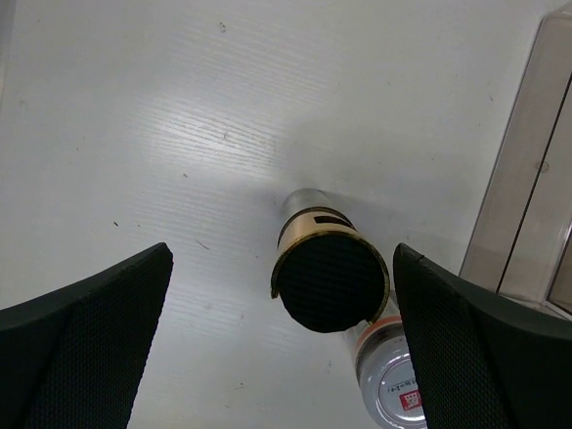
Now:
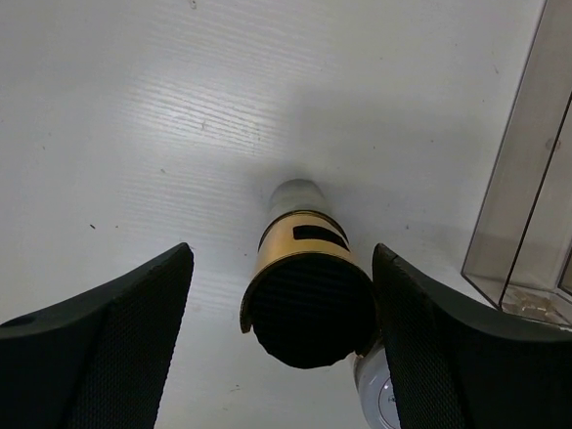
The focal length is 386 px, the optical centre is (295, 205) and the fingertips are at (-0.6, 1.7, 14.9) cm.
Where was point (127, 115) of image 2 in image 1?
[155, 123]
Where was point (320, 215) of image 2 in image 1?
[334, 212]
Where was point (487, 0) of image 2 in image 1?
[485, 36]
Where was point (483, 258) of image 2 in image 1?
[476, 269]
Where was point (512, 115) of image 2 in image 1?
[506, 138]
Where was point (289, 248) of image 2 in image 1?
[313, 228]
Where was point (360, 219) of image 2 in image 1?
[365, 227]
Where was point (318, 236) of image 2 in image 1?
[337, 223]
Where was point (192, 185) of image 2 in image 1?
[210, 189]
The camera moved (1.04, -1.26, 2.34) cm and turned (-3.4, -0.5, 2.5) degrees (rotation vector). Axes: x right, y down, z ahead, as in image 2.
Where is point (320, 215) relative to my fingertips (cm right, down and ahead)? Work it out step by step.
Same point in image 1: (334, 212)
Lens distortion: small
With the camera's turn undone = (334, 212) rotated by (3.4, 0.5, -2.5) degrees = (337, 187)
Shift in y = 187 - 215 = -28 px
Pixels from centre = 187 - 205 = -18 px
Depth = (focal length × move down - pixels from centre × move ahead) / shift = (386 × (-1.26) - (-18) × 2.34) / (-28) = (-486.36 - (-42.12)) / (-28) = -444.24 / (-28) = 15.9 cm
Right of the camera = (x - centre x) × depth / focal length = (320 - 295) × 15.9 / 386 = 1.0 cm
Down from the camera = (y - centre y) × depth / focal length = (215 - 205) × 15.9 / 386 = 0.4 cm
Offset = (right, down, depth) - fingertips = (1.0, 0.4, 15.9) - (-0.6, 1.7, 14.9) = (1.6, -1.3, 1.0) cm
Between the fingers? no
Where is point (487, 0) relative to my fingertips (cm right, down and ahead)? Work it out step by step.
Same point in image 1: (485, 36)
Lens distortion: small
With the camera's turn undone = (485, 36) rotated by (3.4, 0.5, -2.5) degrees = (487, -1)
Shift in y = -1 - 0 = -1 px, too small to triangulate
Depth by eye ≈ 25.8 cm
Right of the camera ≈ 13.1 cm
Down from the camera ≈ -14.0 cm
Offset = (right, down, depth) - fingertips = (13.1, -14.0, 25.8) - (-0.6, 1.7, 14.9) = (13.7, -15.7, 10.9) cm
Between the fingers? no
